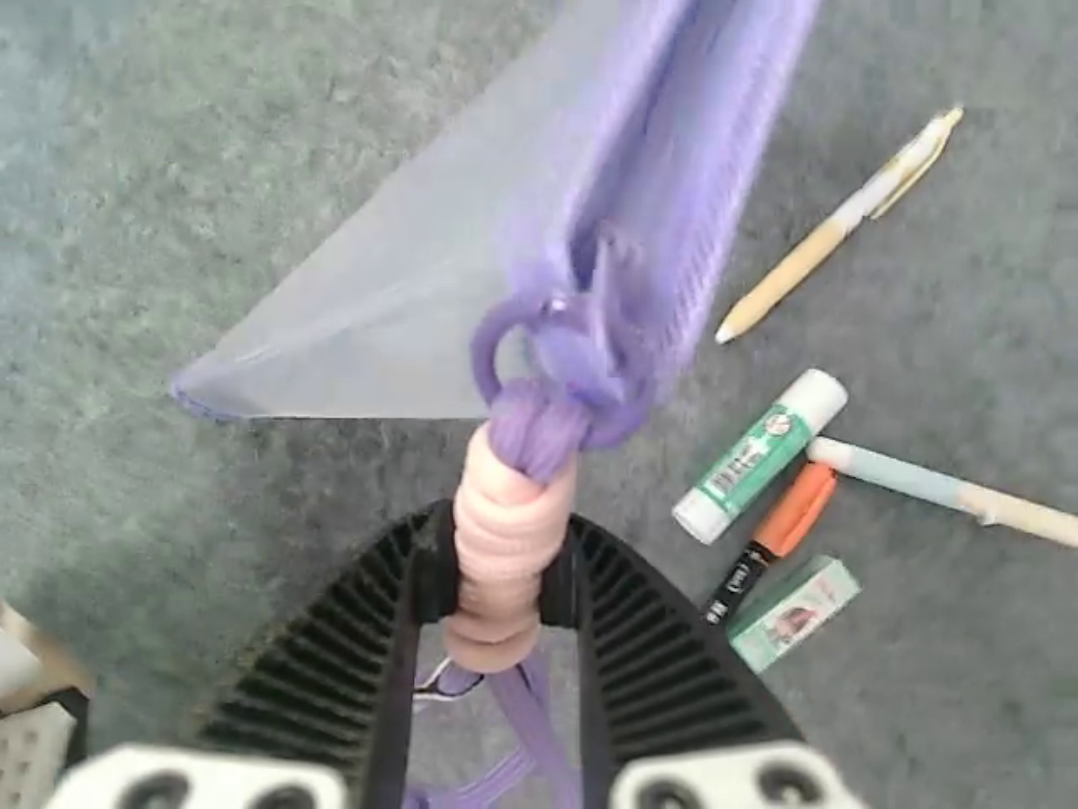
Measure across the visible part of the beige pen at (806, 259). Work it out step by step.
Physical size ≈ 14.8 cm
Edges: (718, 342), (961, 116)
Size in pixels = √((961 - 718)² + (342 - 116)²) = 332 px
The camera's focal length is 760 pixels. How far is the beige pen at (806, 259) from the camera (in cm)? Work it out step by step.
Distance = focal length · physical size / size in pixels = 760 · 14.8 / 332 = 33.9 cm
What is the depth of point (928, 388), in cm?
32.0
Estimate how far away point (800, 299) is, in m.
0.319
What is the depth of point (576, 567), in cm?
11.4
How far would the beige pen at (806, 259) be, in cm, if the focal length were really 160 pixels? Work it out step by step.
Distance = focal length · physical size / size in pixels = 160 · 14.8 / 332 = 7.1 cm
